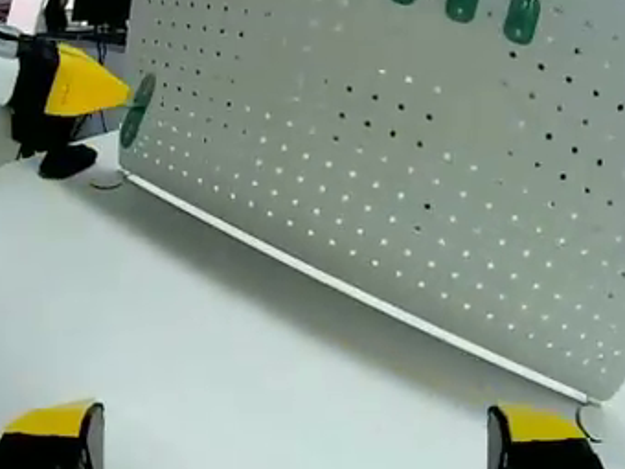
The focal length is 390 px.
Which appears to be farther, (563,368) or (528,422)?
(563,368)

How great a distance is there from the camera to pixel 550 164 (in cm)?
27.7

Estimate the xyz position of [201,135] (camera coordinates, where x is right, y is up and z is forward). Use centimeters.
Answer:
(-12.8, 11.6, 42.9)

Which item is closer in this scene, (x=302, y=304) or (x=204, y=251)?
(x=302, y=304)

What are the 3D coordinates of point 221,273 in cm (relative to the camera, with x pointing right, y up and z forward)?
(-9.5, -4.1, 39.9)

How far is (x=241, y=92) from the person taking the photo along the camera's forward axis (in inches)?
15.11

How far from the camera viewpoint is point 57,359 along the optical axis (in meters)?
0.249

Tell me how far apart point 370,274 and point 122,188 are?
355mm

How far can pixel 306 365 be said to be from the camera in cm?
32.0

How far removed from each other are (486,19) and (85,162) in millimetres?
558

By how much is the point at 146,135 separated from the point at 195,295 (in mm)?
247

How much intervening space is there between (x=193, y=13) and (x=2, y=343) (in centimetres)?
38.6

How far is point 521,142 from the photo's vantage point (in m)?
0.283

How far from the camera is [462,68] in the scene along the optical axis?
28.2cm

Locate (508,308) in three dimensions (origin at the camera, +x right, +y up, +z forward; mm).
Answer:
(191, -72, 341)

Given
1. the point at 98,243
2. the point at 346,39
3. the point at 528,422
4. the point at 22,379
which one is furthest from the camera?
the point at 98,243

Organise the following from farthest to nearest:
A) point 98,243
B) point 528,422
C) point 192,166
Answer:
point 192,166 > point 98,243 > point 528,422

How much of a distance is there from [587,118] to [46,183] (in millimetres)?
639

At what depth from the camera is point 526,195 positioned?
297 millimetres

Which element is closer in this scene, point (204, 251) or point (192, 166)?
point (204, 251)

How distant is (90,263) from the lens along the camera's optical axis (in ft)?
1.158

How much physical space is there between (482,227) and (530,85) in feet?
0.431

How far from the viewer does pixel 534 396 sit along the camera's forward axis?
0.334 m
